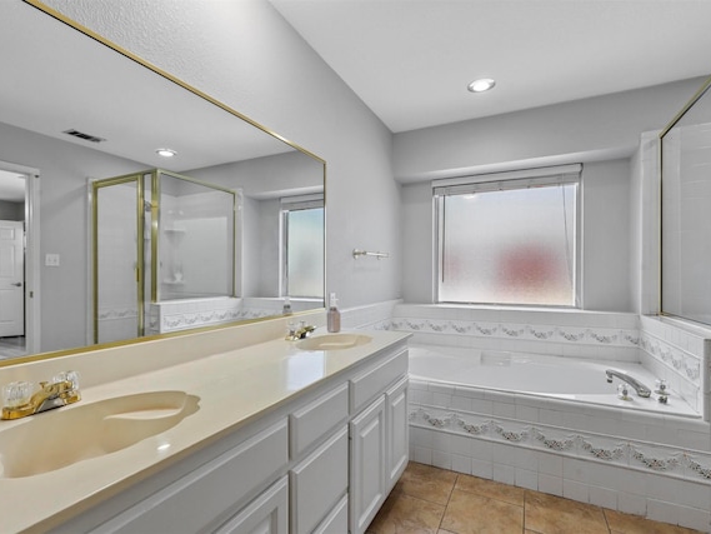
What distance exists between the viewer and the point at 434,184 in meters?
3.56

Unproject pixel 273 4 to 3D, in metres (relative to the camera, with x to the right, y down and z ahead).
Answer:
(-0.42, -1.32, 1.81)

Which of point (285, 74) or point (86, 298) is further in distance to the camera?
point (285, 74)

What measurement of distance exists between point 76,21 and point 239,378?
115cm

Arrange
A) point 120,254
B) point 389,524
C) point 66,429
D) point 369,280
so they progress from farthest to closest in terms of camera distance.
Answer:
point 369,280 → point 389,524 → point 120,254 → point 66,429

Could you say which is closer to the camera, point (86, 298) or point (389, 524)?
point (86, 298)

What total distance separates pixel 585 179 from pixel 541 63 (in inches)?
46.1

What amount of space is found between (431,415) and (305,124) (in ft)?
6.38

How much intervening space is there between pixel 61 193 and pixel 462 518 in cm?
216

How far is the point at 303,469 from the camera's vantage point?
1.08 m

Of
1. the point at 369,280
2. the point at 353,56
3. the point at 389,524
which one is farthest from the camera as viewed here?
the point at 369,280

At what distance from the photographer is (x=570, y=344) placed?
2.93 meters

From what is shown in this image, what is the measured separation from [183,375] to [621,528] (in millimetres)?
2136

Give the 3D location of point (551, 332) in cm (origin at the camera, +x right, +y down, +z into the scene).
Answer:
(158, 52, 299)

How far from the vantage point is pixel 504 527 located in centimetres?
176

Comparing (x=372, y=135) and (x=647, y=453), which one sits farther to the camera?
(x=372, y=135)

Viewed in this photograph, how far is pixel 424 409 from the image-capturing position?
232 centimetres

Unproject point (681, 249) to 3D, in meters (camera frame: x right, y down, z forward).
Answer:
(2.03, -0.11, 2.34)

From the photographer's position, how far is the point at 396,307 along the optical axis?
134 inches

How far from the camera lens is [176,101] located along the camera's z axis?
1.35m

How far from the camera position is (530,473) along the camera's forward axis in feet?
6.82

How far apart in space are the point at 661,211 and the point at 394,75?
206 centimetres

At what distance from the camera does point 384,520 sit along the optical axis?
1.78m
